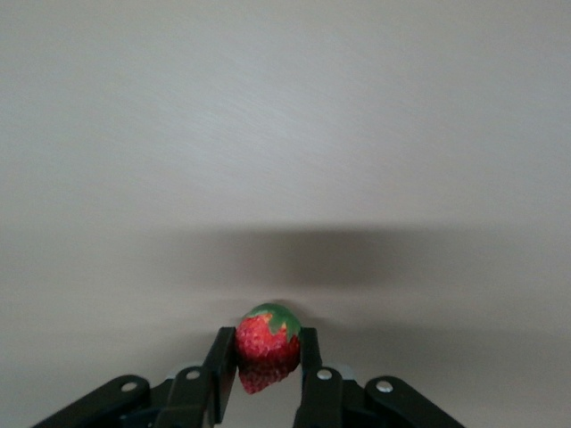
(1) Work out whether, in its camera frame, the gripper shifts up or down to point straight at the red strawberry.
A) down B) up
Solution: B) up
